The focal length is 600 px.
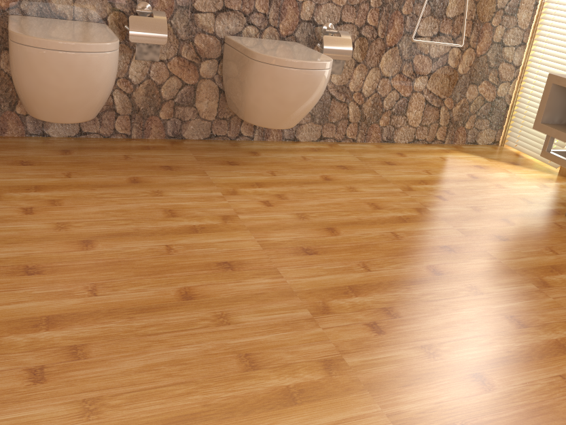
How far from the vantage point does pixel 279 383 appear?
1.37 meters

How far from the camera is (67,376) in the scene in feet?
4.28

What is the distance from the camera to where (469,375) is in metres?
1.49

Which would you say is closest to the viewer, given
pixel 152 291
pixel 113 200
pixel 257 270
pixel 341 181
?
pixel 152 291

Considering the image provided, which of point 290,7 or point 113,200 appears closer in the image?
point 113,200

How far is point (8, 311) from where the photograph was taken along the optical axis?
4.87 ft

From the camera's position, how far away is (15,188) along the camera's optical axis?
84.1 inches

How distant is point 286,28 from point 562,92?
1.32m

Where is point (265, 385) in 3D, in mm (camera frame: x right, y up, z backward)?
(-39, -385, -1355)

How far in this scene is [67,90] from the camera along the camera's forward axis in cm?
214

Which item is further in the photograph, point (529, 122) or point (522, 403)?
point (529, 122)

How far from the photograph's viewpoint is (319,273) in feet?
6.11

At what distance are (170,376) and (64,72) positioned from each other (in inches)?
48.2

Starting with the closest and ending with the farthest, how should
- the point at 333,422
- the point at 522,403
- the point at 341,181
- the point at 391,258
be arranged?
the point at 333,422 < the point at 522,403 < the point at 391,258 < the point at 341,181

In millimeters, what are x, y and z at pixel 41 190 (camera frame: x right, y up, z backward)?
(-846, 77, -2143)

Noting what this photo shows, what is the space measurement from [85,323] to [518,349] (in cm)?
113

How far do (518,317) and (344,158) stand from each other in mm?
1393

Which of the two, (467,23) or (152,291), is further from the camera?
(467,23)

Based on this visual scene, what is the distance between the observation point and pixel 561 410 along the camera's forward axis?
55.5 inches

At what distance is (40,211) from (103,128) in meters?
0.80

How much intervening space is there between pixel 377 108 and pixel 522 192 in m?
0.86

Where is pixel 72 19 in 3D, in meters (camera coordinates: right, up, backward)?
(-0.86, 0.79, -2.47)

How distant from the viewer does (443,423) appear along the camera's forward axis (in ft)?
4.32
